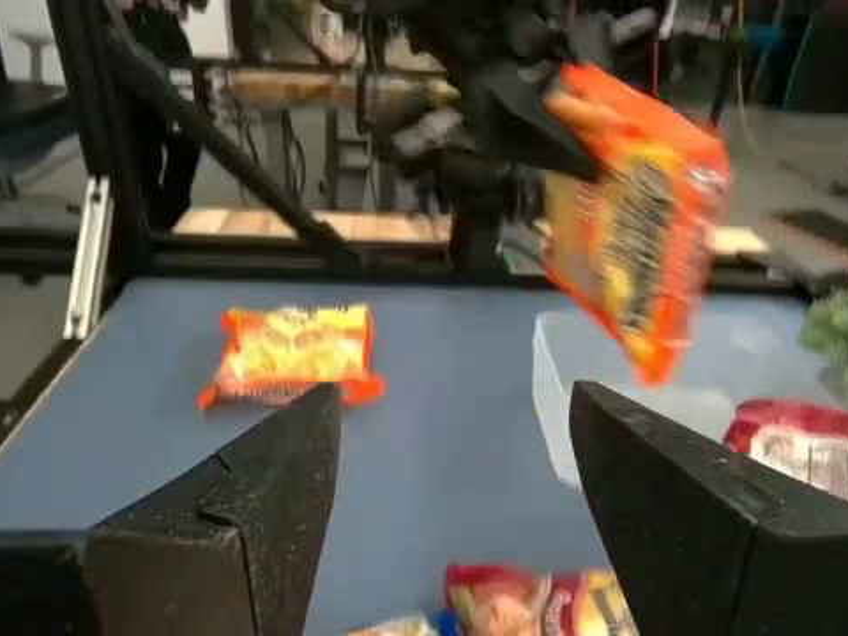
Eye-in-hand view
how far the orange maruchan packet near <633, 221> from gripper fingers It's 0.197 meters.
